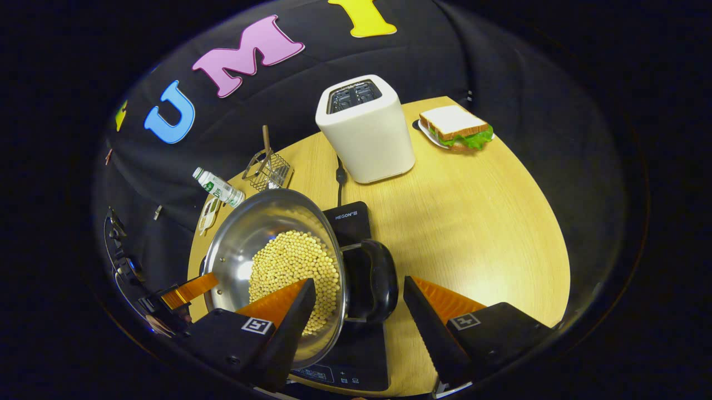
**What's the difference between how far the spot at (324, 166) is and how far the sandwich @ (456, 127) is from the camera? No need to be exact.**
7 in

**What's the difference between how far the spot at (307, 83) is and how far the spot at (280, 280) is from the camera? No need to be exact.**
10 in

**What's the difference between how far the spot at (269, 128) is and how far the toaster @ (364, 130) is from the camera? No need to be exact.**
15 in

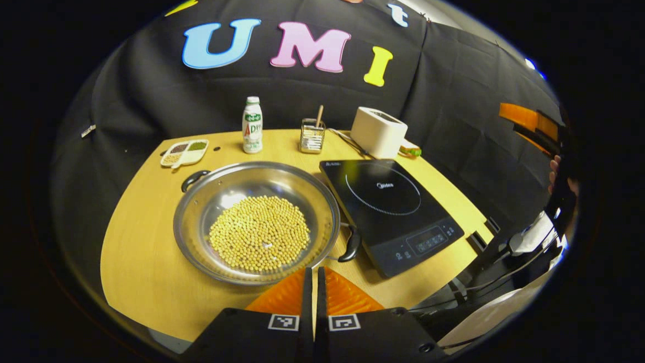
**What's the difference between how far the white toaster @ (379, 132) is and how far the white bottle @ (253, 125) is from the camera? No need to be exact.**
4 in

**What's the difference between how far the spot at (212, 90) is and how far the divided snack tray @ (184, 153) is from the camera? No need to be exact.**
4 in

**What's the difference between how far the wide steel pot @ (257, 223) is and how far the spot at (332, 318) is from the camera? No need to be exact.**
9 in

